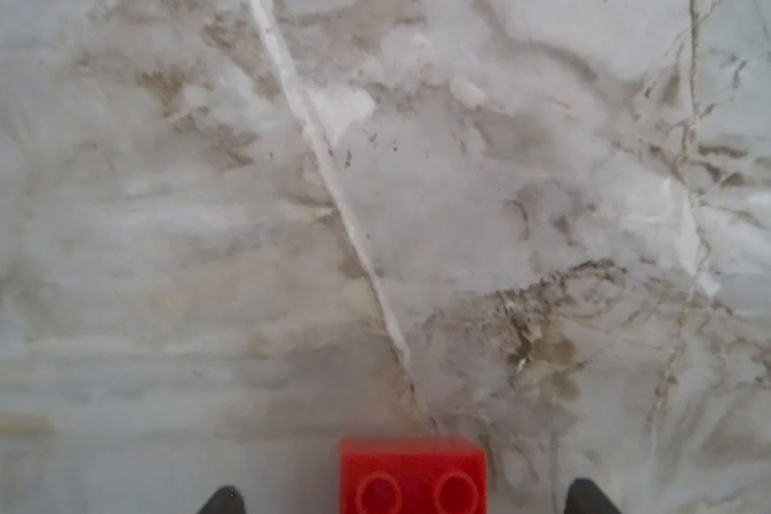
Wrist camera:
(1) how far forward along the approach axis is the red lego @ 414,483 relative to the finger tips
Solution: 0.009 m or so.
